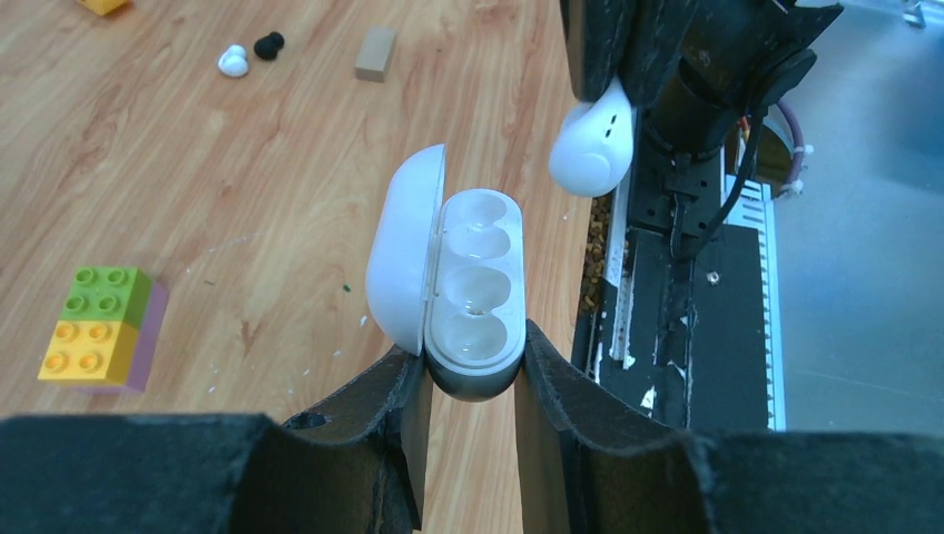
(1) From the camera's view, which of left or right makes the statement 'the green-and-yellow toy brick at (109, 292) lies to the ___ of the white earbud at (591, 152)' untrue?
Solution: right
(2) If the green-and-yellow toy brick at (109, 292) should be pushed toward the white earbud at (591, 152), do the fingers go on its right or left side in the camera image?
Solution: left
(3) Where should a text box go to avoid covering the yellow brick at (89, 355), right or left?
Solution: right
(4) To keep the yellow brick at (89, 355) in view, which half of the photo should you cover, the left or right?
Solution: right
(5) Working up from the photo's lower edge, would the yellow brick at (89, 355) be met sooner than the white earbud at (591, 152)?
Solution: yes
